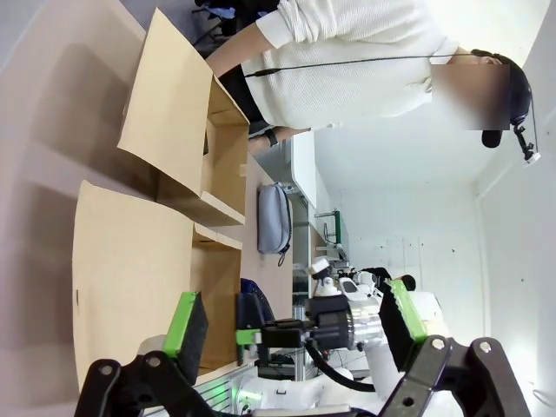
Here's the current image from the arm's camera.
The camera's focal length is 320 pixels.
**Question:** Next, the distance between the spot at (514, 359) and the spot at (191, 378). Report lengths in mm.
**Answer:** approx. 3769 mm

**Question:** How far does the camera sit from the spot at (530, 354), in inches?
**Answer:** approx. 86.2 in

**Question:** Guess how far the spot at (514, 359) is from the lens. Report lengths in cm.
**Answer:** approx. 242.0 cm

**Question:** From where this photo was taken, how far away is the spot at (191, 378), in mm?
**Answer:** approx. 107 mm

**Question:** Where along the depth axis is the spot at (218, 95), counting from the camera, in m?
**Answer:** approx. 0.600 m

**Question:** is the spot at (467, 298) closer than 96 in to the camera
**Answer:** no

